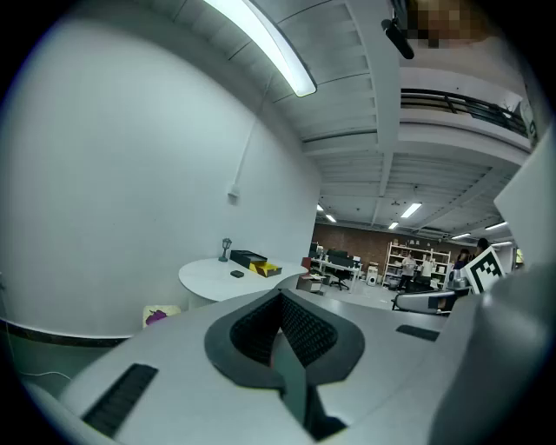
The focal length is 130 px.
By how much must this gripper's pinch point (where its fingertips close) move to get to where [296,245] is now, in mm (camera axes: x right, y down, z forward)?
(312, 305, 2021)

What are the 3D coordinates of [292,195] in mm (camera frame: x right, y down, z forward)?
(215, -413, 1837)

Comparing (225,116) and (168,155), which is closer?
(168,155)

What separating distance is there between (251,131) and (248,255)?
1187 mm

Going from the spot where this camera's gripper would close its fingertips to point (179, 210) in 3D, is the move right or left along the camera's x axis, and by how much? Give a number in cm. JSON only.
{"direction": "left", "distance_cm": 65.8}

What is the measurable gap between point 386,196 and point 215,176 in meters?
3.588

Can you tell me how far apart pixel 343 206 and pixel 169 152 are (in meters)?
4.994

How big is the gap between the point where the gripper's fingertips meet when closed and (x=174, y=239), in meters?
0.936

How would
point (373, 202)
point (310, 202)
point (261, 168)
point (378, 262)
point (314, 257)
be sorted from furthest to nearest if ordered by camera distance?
point (378, 262) > point (314, 257) > point (373, 202) > point (310, 202) > point (261, 168)

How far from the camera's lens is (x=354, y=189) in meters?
3.083

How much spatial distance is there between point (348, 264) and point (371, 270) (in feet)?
7.665

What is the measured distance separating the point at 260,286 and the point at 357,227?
584.9cm

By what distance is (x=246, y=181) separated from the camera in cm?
116.8

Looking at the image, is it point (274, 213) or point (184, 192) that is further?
point (274, 213)

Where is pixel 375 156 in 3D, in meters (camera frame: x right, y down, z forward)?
(1.644, -1.138, 1.741)

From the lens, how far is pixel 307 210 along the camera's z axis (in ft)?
7.659

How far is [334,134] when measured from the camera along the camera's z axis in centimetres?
158.8

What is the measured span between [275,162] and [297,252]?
4.824ft

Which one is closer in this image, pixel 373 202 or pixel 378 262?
pixel 373 202

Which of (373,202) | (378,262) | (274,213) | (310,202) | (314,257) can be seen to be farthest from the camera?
(378,262)

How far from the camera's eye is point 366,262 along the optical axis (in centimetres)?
513.6

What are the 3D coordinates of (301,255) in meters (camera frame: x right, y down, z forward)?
(0.430, 0.566, 2.315)

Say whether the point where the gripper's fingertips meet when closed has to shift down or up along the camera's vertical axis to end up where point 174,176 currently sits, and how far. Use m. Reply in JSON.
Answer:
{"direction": "up", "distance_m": 0.358}

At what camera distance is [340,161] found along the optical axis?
7.190 feet

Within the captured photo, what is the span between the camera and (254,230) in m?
1.325

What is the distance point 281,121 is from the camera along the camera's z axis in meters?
1.454

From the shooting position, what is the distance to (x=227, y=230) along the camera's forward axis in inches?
42.26
